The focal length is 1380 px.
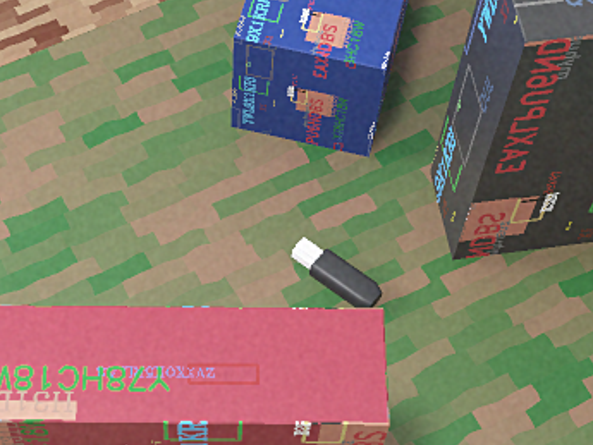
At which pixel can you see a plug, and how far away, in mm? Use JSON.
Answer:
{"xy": [337, 275], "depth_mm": 794}

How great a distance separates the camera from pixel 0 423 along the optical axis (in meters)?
0.551

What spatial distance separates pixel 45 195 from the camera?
2.706 feet

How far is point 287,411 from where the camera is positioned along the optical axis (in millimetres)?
558

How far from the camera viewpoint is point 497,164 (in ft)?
2.397

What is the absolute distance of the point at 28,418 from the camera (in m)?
0.550
